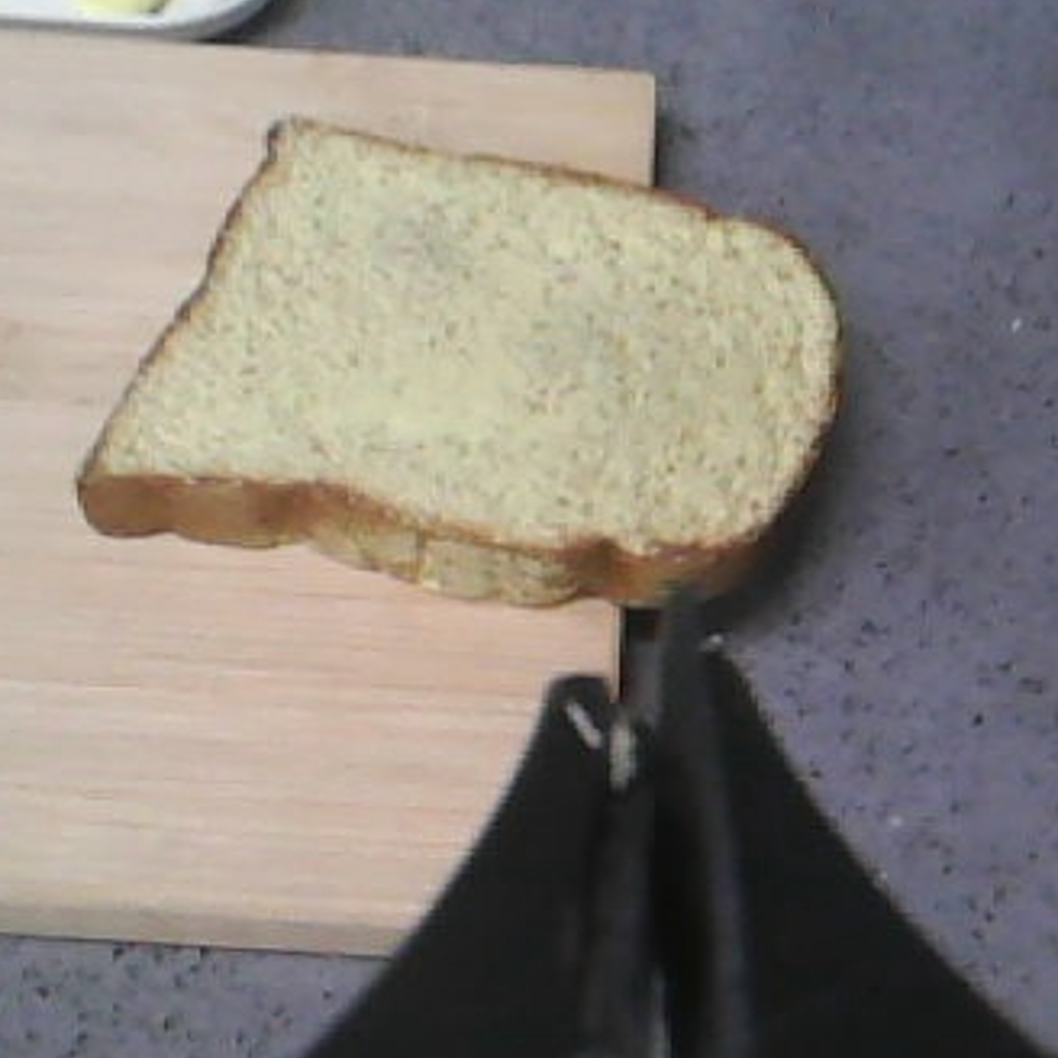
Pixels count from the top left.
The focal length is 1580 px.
sensor-to-bread @ 475,375 distance - 33.2cm.
true width of the bread @ 475,375 - 13.8cm.
